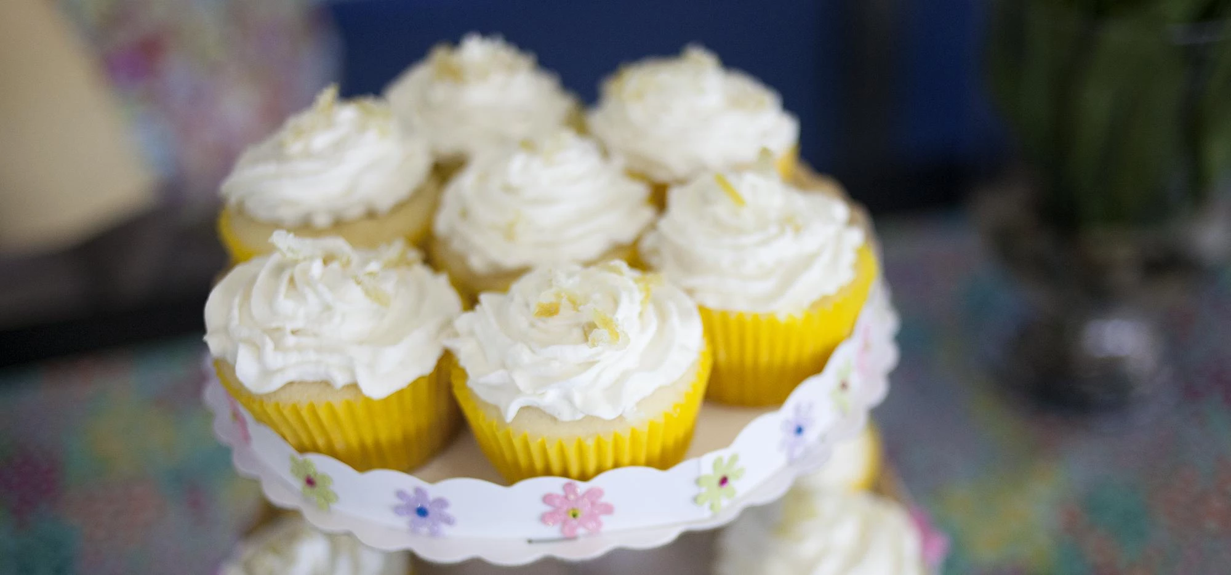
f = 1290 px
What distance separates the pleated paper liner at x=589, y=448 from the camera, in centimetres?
35.0
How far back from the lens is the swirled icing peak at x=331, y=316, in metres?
0.356
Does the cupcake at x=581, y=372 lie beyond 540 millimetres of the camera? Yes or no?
no
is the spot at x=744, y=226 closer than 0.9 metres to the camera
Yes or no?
yes
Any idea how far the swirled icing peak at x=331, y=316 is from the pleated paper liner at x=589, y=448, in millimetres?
80
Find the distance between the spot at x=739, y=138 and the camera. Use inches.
17.5
